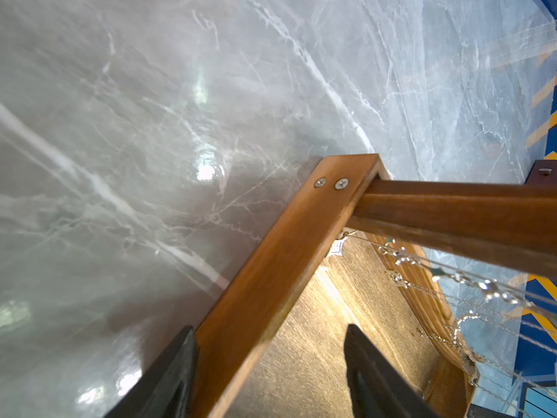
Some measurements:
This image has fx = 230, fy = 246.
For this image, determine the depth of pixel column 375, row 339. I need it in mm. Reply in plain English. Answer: Pixel column 375, row 339 lies at roughly 204 mm from the camera.
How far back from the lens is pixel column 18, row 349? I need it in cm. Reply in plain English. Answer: The range from the camera to pixel column 18, row 349 is 7.9 cm.
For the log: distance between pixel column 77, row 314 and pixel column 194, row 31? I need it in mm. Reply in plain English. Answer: The actual distance between pixel column 77, row 314 and pixel column 194, row 31 is close to 116 mm.
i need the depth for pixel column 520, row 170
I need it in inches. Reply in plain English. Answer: Looking through the camera, pixel column 520, row 170 is about 15.4 in away.
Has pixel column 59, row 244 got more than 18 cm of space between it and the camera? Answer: nope
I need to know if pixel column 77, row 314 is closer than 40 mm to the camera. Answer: nope
